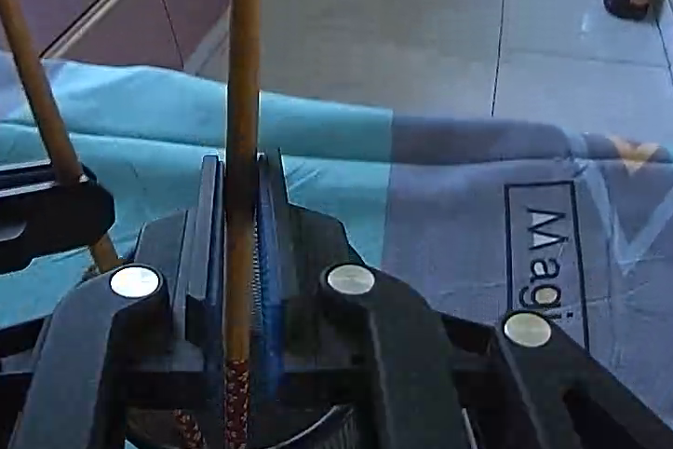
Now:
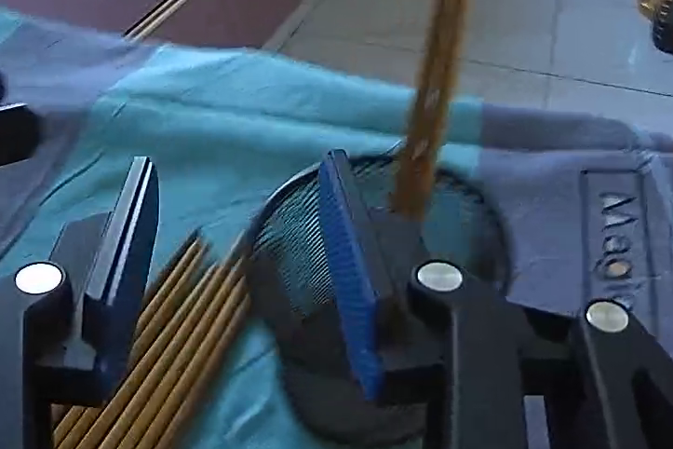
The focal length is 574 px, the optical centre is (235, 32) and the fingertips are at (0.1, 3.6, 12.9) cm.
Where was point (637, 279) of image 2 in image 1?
[569, 307]
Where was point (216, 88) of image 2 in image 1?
[116, 110]
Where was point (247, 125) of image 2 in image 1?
[144, 148]
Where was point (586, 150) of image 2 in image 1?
[510, 161]
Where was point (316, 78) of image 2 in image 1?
[220, 94]
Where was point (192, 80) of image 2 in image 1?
[94, 101]
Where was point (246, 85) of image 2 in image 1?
[147, 105]
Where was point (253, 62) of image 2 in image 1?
[156, 79]
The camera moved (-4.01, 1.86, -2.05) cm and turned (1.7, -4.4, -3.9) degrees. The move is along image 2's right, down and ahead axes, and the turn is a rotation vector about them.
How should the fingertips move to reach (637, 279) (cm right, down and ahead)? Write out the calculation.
Same point in image 1: (569, 307)
Lens distortion: large, but it has little effect on this depth
Corrected for the turn = (569, 307) rotated by (-1.7, 4.4, 3.9) degrees = (615, 368)
Disparity in y = 368 - 279 = 89 px
Pixels from centre = 368 - 32 = 336 px
Depth = (focal length × move down - pixels from centre × move ahead) / disparity = (574 × 1.86 - 336 × (-2.05)) / 89 = (1067.64 - (-688.8)) / 89 = 1756.44 / 89 = 19.7 cm
Right of the camera ≈ 18.5 cm
Down from the camera ≈ 11.3 cm
From the fingertips = (right, down, depth) - fingertips = (18.5, 11.3, 19.7) - (0.1, 3.6, 12.9) = (18.4, 7.7, 6.8) cm
Between the fingers? no
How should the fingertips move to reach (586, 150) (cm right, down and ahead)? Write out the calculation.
Same point in image 1: (510, 161)
Lens distortion: too large to triangulate
Depth ≈ 27.9 cm
Right of the camera ≈ 20.2 cm
Down from the camera ≈ 6.8 cm
From the fingertips = (right, down, depth) - fingertips = (20.2, 6.8, 27.9) - (0.1, 3.6, 12.9) = (20.1, 3.2, 15.0) cm
Between the fingers? no
